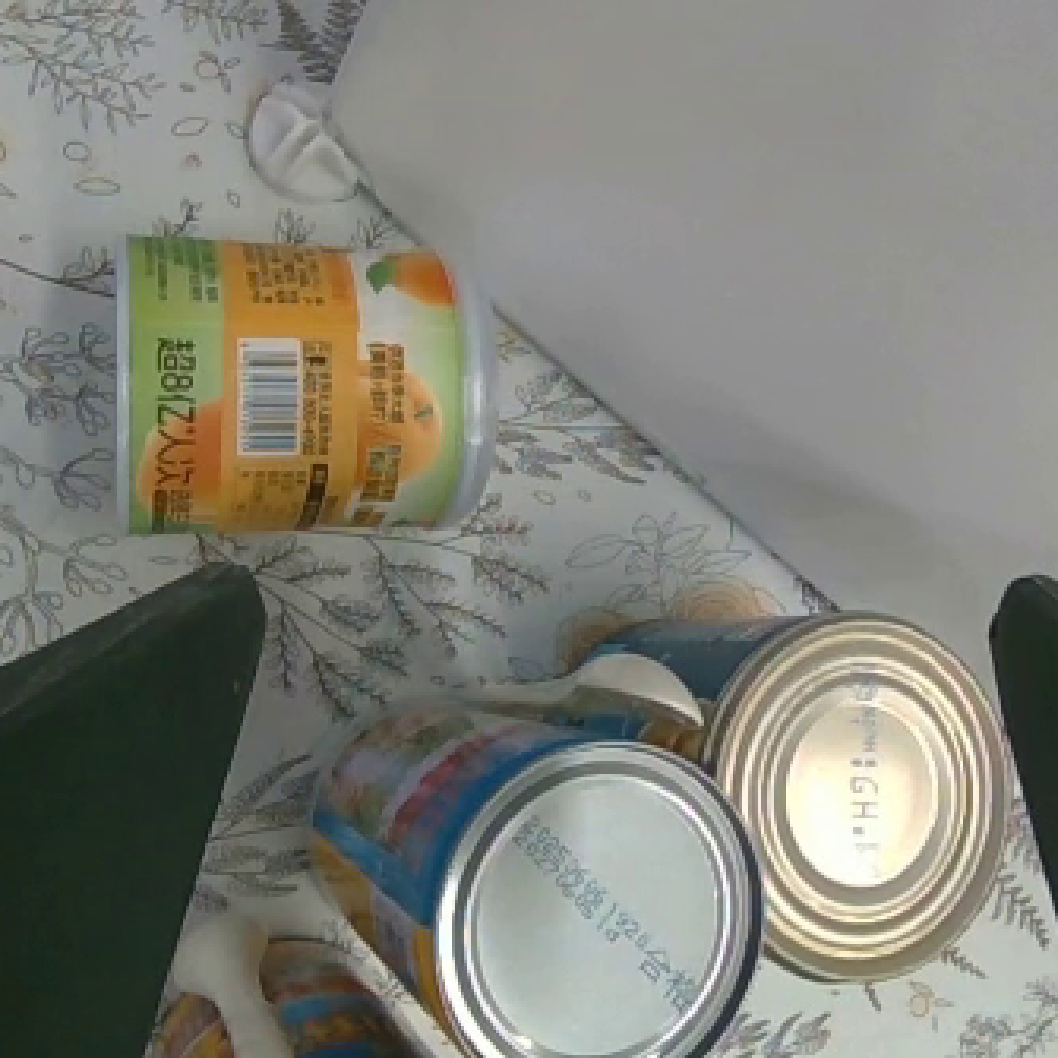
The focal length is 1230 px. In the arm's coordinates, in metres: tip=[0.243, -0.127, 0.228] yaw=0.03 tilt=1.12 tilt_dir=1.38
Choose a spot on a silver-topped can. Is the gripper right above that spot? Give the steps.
Silver-topped can: at (857, 740)
Going straight down, the gripper lands at: (307, 640)
Error right in the picture ≈ 0.108 m
Error up in the picture ≈ -0.025 m
Picture right, in the arm's axes = (cos(yaw), sin(yaw)) = (cos(0.03), sin(0.03)) = (1.000, 0.030)
Picture up, in the arm's axes = (-sin(yaw), cos(yaw)) = (-0.030, 1.000)
Move = error right × picture right + error up × picture up = 0.108 × (1.000, 0.030) + (-0.025) × (-0.030, 1.000) = (0.109, -0.022) m
Goal = tip + move = (0.243, -0.127) + (0.109, -0.022) = (0.352, -0.149) m
Distance to move = √(0.109² + (-0.022)²) = 0.111 m
Lined up (within 0.02 m)? 0.111 ≥ 0.02, so no
